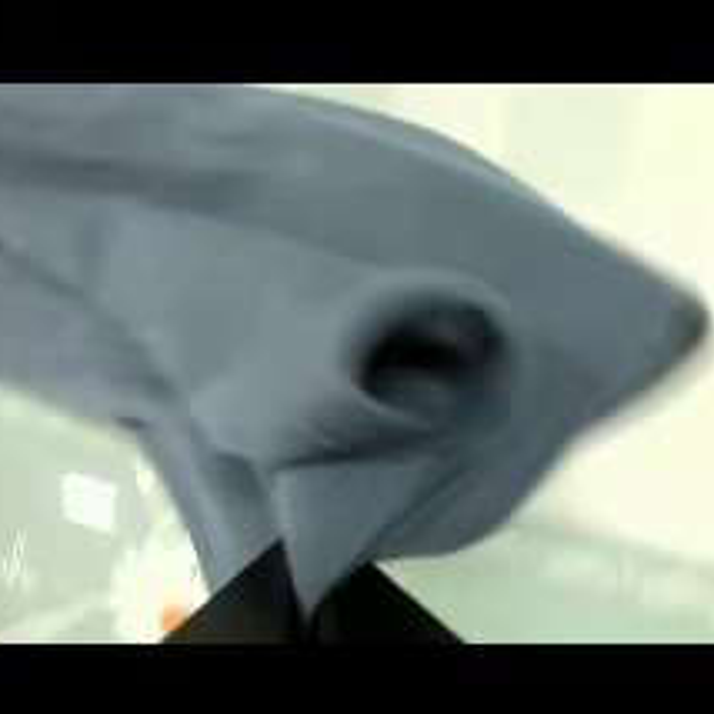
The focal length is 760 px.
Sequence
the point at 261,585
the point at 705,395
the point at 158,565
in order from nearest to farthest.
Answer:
the point at 261,585 < the point at 705,395 < the point at 158,565

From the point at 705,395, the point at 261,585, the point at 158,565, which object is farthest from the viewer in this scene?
the point at 158,565

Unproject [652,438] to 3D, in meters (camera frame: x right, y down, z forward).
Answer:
(0.105, 0.030, 0.281)

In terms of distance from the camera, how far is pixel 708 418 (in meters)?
0.270

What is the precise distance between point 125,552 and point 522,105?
1.069ft

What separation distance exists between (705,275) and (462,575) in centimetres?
15.8

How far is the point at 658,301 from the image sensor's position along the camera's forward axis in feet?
0.874

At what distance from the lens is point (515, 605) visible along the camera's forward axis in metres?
0.328

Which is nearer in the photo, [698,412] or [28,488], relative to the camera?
[698,412]

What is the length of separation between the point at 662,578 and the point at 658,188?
0.144 meters

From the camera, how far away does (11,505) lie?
481 millimetres

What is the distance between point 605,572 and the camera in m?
0.305

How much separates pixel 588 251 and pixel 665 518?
0.103 m

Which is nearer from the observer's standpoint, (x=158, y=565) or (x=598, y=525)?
(x=598, y=525)

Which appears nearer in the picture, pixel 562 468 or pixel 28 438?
pixel 562 468

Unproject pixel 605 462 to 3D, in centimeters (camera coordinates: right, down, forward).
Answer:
(9.2, 4.0, 29.1)

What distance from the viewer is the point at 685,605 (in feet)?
0.963

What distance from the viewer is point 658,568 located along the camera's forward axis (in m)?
0.294

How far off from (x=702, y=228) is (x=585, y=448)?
87 mm

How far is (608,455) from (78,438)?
28.9 cm

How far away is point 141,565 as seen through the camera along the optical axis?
0.435 metres

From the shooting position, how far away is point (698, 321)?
264mm

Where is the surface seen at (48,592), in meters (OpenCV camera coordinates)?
(-0.206, 0.157, 0.490)
